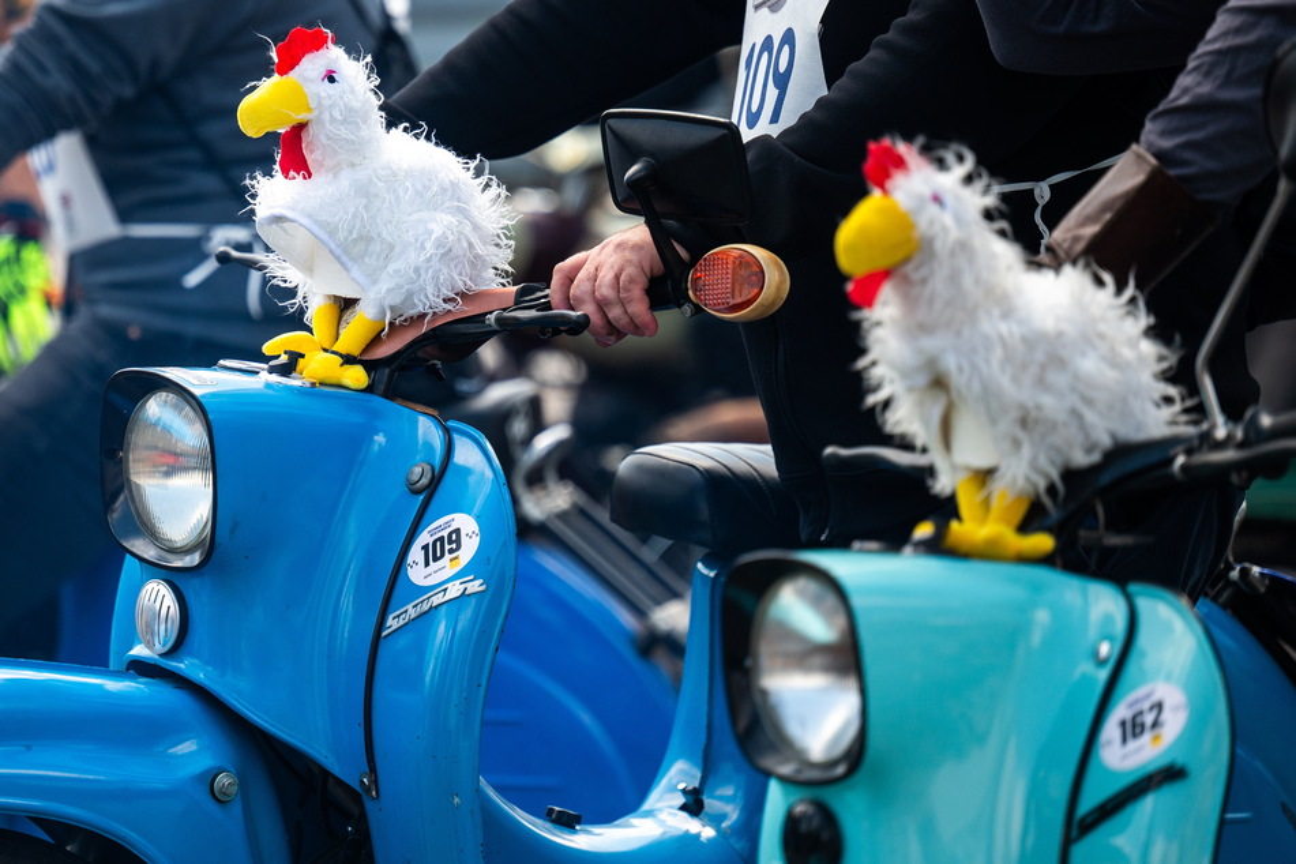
How far into the scene is the black mirror housing at (676, 165), counting from the camera? No need to be exact. Roughly 1.7 meters
ok so the headlight glass lens at (807, 668) and the chrome reflector housing at (158, 468), which one is further away from the camera in this shot The chrome reflector housing
